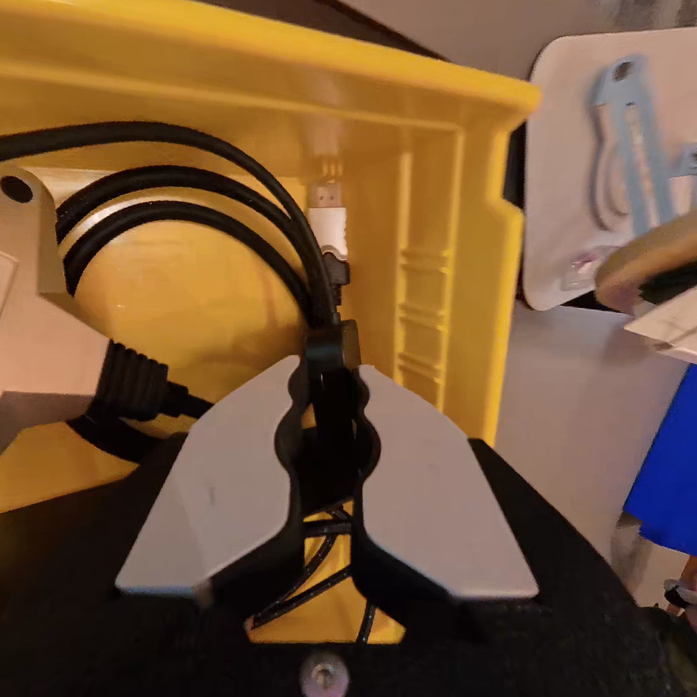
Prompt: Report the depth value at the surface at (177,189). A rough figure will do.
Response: 18 cm

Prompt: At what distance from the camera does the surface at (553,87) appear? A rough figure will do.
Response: 28 cm

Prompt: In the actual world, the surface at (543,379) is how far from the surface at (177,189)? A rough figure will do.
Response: 32 cm

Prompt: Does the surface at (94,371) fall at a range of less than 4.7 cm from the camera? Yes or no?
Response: no

